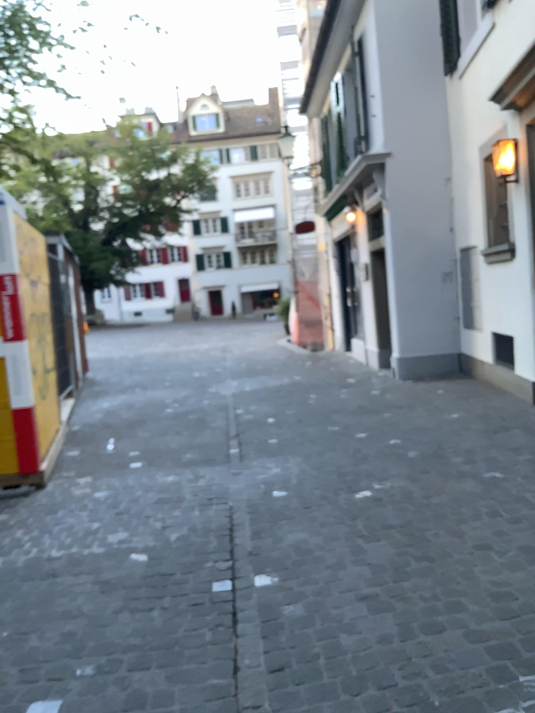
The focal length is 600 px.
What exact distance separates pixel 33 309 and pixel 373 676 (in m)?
3.86

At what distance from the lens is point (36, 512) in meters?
3.97

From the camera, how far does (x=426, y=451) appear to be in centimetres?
435

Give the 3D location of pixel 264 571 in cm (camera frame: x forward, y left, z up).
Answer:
(286, 1, -106)

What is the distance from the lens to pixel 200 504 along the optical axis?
391 cm

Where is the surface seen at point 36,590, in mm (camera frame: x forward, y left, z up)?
(2867, 1096, -1153)

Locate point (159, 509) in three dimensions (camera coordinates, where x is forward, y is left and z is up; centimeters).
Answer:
(386, 69, -103)

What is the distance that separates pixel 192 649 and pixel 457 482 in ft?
6.67

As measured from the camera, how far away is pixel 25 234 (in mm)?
4727

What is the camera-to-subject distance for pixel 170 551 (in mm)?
3197

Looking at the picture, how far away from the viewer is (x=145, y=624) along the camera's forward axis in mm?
2494

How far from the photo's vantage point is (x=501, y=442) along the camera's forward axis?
14.2 feet

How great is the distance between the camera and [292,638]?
230 cm

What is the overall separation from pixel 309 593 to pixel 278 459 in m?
2.22

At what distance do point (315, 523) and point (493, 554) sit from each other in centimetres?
99

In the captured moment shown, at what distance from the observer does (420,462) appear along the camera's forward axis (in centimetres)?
413

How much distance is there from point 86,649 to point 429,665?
129 centimetres
